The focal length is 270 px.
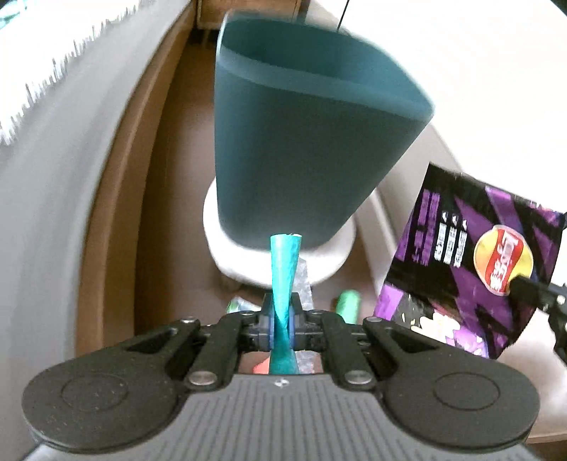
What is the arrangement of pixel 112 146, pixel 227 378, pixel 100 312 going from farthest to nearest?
pixel 112 146
pixel 100 312
pixel 227 378

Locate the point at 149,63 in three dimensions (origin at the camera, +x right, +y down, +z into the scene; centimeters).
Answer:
(-27.8, -36.3, 42.2)

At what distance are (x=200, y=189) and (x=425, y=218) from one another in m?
0.545

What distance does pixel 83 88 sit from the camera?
18.7 cm

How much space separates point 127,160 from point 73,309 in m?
0.219

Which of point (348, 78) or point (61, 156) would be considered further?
point (348, 78)

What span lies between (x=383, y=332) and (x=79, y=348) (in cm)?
26.9

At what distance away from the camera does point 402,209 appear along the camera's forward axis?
521 millimetres

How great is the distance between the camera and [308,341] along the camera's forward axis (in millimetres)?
94

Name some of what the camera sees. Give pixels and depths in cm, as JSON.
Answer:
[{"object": "teal wrapper", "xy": [283, 269], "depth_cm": 12.8}, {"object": "teal bin", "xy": [301, 141], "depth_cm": 18.5}]

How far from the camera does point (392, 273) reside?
10.02 inches

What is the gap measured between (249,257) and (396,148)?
0.844 feet

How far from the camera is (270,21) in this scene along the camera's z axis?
0.823 ft

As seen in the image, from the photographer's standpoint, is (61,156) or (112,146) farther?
(112,146)

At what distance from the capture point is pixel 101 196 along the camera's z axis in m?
0.272

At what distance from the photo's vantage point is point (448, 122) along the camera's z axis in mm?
365

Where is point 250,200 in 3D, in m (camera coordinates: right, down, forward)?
(-0.030, -0.035, 0.266)

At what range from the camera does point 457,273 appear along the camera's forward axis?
18.4cm
